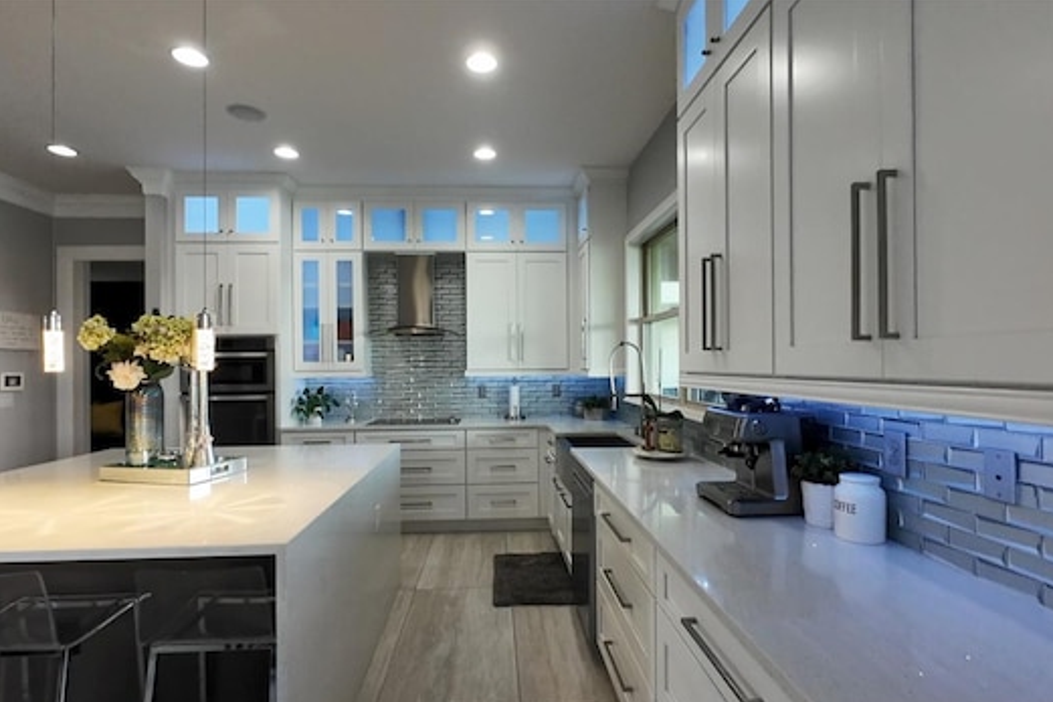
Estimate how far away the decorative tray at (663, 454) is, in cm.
257.3
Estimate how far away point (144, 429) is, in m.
2.258
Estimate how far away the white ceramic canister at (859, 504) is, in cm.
139.9
